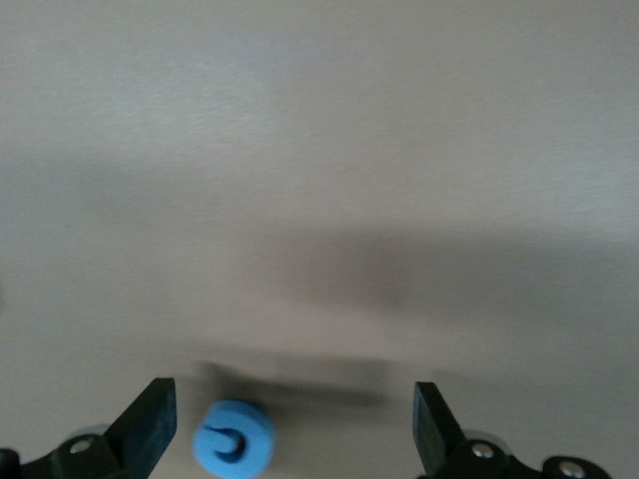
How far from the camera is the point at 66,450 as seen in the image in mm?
102

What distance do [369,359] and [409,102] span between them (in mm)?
102

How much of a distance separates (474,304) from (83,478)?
138 millimetres

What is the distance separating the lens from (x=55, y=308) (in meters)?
0.17

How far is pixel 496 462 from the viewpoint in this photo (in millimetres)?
98

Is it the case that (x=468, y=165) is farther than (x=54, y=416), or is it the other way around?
(x=54, y=416)

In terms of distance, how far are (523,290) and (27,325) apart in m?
0.21

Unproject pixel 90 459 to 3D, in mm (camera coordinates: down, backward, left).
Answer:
(55, -100, 58)

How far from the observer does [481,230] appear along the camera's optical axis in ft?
0.51

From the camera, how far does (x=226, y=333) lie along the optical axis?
0.17 metres

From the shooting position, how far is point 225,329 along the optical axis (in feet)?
0.55

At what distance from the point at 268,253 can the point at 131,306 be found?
0.207ft

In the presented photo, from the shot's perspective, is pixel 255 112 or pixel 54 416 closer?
pixel 255 112

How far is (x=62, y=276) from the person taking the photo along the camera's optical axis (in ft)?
0.55

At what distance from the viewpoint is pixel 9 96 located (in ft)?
0.52

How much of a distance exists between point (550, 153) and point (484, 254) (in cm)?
4.4

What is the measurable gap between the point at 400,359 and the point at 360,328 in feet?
0.07

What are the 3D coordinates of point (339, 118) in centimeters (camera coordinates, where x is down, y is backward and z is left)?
(-4.6, -15.4, -0.8)

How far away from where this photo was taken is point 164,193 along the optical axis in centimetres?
16.1

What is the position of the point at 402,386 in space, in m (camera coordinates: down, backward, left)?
(0.061, -0.166, -0.034)
